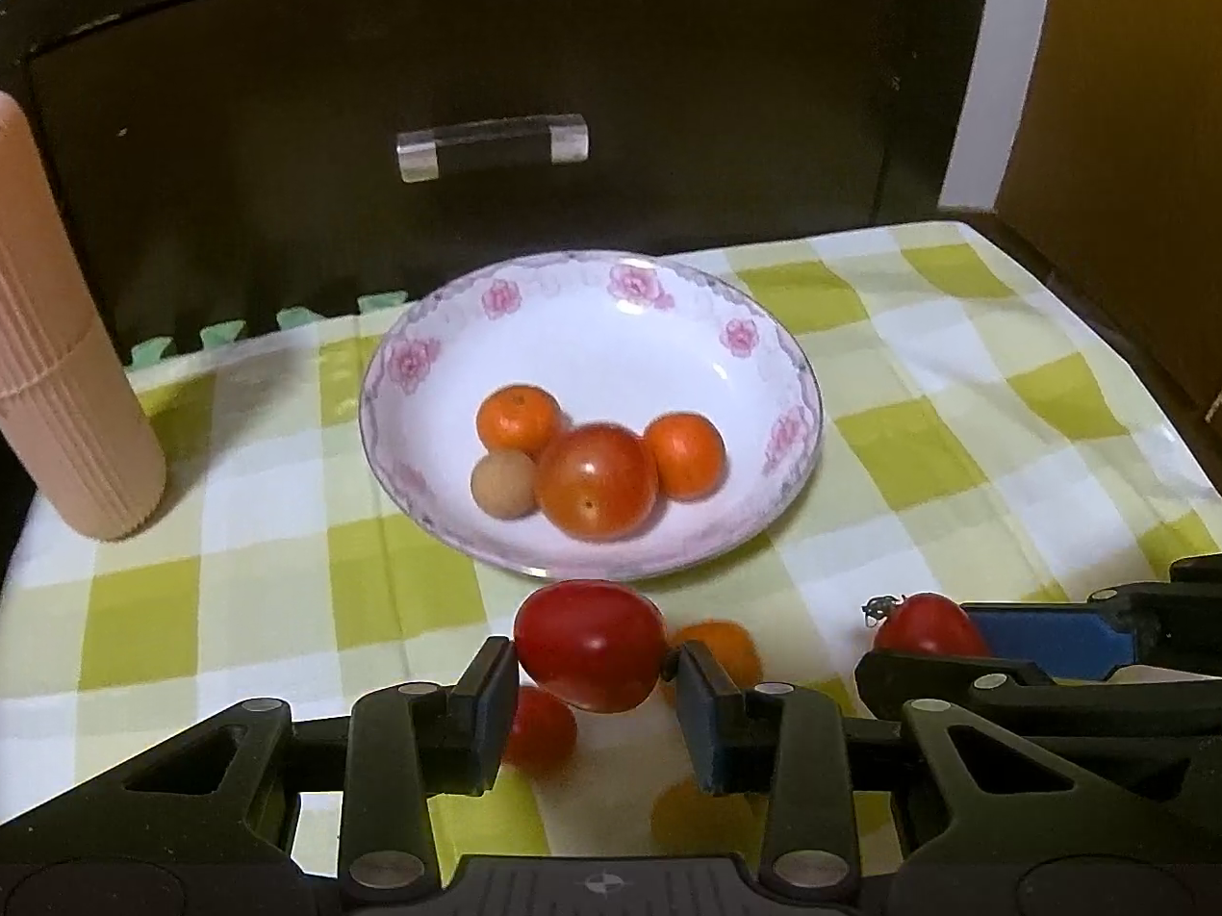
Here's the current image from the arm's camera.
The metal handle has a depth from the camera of 0.309 m.
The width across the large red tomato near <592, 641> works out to 0.033 m.
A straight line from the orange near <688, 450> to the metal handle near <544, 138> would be 0.170 m long.
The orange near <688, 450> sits 0.261 m from the camera.
